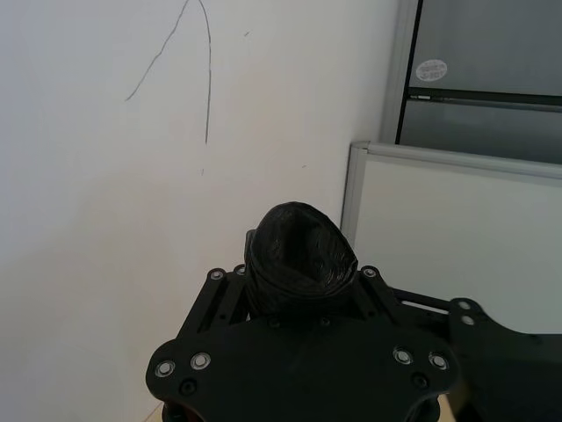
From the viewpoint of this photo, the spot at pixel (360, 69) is 802 mm away.
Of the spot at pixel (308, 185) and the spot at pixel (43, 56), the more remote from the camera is the spot at pixel (308, 185).
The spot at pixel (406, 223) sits 919 mm from the camera.
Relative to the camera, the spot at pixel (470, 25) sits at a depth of 1121 mm.
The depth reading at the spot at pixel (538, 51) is 1071 mm.
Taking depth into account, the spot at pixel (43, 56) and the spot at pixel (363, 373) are 199 mm apart.
